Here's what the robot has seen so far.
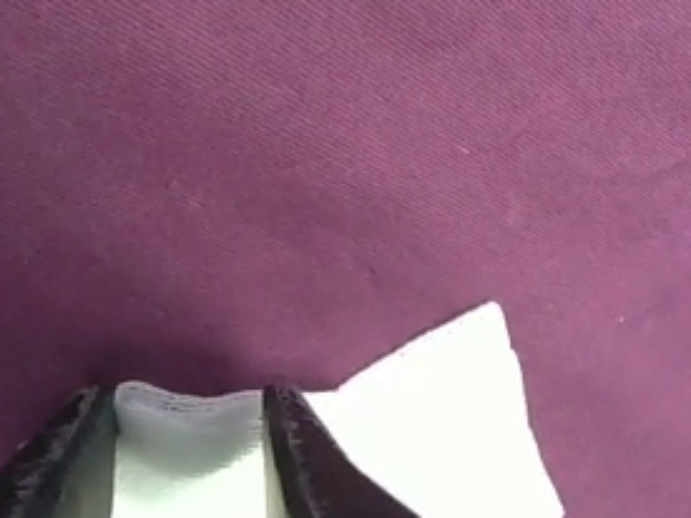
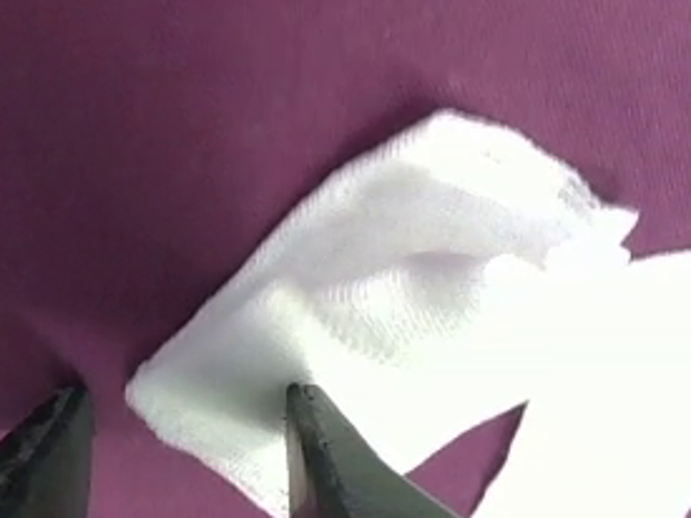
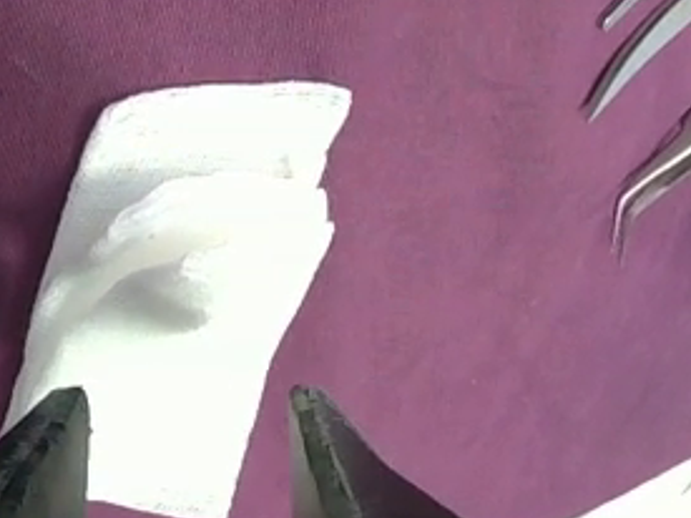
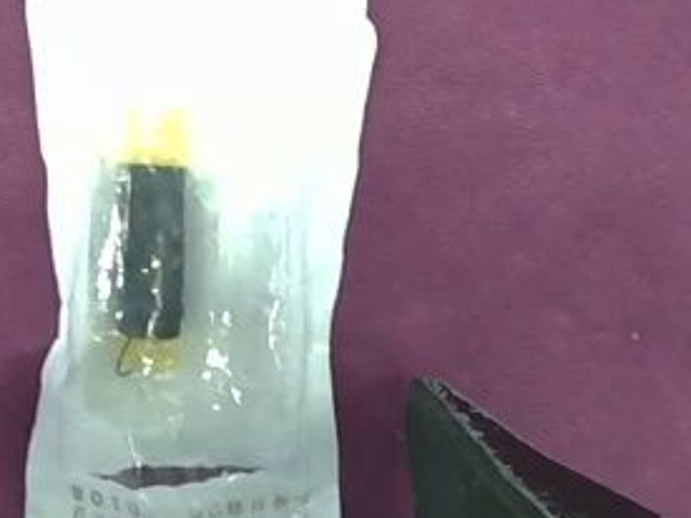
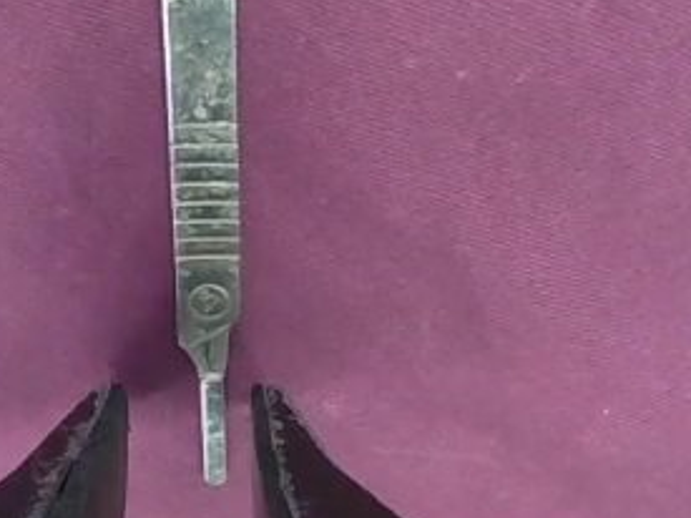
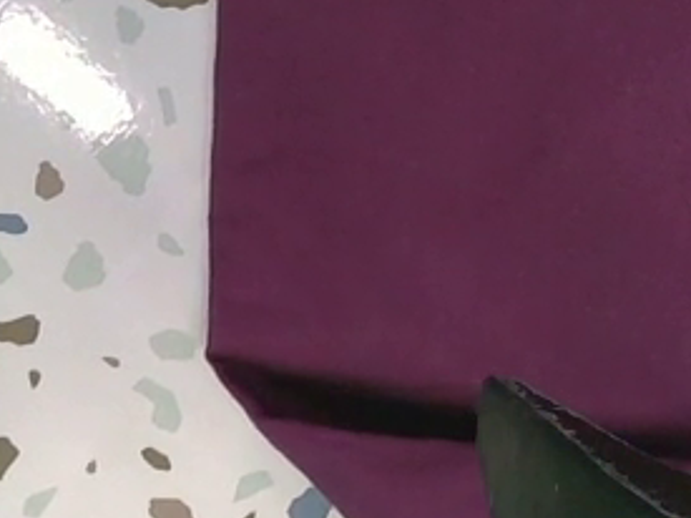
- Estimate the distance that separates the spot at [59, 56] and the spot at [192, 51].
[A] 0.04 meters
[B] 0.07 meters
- [A] 0.04 meters
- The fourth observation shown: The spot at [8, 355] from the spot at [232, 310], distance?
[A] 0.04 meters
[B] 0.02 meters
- [A] 0.04 meters
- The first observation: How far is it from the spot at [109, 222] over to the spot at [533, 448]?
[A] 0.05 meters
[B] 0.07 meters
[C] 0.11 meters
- [C] 0.11 meters
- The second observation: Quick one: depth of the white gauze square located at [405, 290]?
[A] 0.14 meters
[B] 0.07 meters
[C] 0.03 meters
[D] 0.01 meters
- [A] 0.14 meters
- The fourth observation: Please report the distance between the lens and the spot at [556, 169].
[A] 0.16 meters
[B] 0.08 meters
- [A] 0.16 meters
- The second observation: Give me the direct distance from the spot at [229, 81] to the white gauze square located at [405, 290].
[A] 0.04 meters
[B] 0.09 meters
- [A] 0.04 meters
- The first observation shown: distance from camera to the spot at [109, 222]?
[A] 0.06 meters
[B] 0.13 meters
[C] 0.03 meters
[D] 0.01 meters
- [B] 0.13 meters
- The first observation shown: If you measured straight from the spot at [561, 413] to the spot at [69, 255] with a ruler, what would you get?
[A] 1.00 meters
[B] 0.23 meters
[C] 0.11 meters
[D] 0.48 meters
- [C] 0.11 meters
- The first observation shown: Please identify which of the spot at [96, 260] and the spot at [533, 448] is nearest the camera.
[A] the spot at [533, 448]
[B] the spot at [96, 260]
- [B] the spot at [96, 260]
